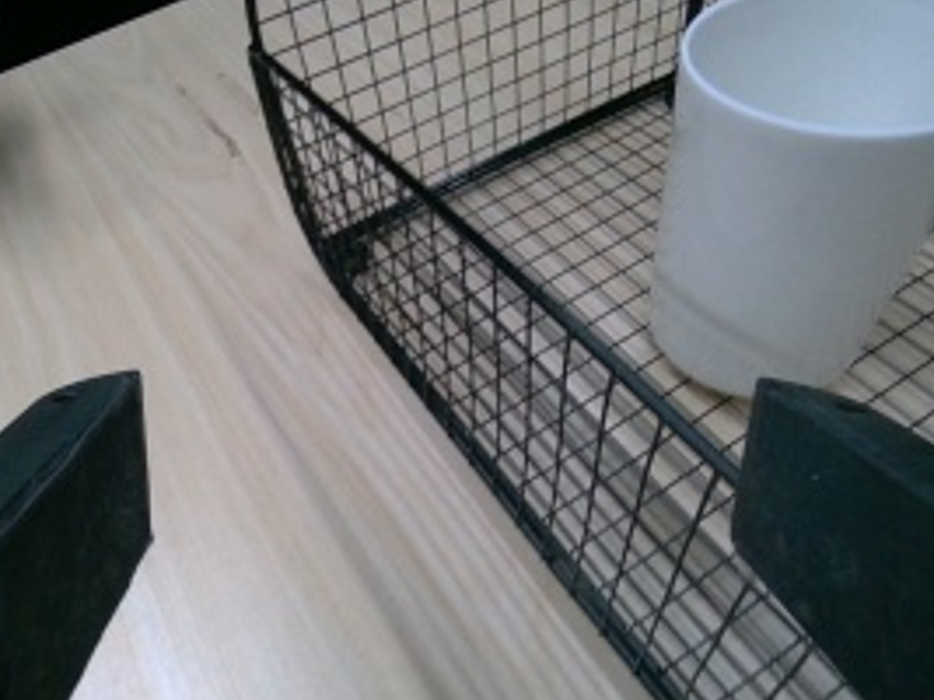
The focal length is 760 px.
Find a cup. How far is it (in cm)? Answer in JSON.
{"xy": [813, 183], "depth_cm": 17.4}
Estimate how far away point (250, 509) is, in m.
0.257
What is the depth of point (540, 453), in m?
0.256
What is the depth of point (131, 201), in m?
0.382
